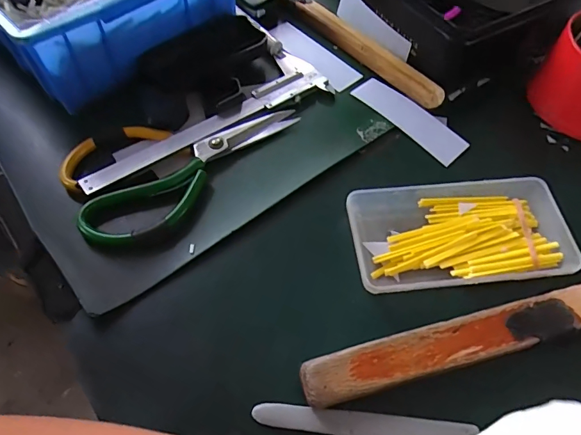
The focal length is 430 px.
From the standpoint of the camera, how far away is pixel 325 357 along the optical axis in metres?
0.256

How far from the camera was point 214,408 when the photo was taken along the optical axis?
240mm

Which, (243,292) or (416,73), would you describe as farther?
(416,73)

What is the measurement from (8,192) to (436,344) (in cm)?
33.5

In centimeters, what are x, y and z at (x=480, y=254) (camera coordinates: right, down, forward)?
(13.5, 2.7, 30.5)

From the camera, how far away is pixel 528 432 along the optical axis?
177 millimetres

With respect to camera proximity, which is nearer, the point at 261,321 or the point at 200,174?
the point at 261,321

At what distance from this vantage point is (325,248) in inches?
12.68

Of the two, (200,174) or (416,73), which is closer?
(200,174)

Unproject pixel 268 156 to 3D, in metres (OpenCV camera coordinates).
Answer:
(-0.018, -0.051, 0.356)

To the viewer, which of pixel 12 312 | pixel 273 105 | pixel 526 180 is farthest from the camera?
pixel 12 312

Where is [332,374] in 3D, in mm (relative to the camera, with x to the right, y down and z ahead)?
(25, 92, 250)

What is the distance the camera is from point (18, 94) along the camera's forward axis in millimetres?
428

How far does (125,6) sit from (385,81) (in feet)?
0.769

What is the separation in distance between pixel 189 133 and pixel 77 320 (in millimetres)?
166

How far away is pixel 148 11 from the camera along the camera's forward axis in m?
0.365

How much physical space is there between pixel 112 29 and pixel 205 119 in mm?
102

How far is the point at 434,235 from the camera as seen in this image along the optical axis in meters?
0.313

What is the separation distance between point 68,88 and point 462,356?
0.357m

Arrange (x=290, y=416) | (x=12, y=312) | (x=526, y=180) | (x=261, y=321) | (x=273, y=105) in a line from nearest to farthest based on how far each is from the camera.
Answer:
(x=290, y=416)
(x=261, y=321)
(x=526, y=180)
(x=273, y=105)
(x=12, y=312)

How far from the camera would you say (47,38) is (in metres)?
0.319

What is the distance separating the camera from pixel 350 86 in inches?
15.77

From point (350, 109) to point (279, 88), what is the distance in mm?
68
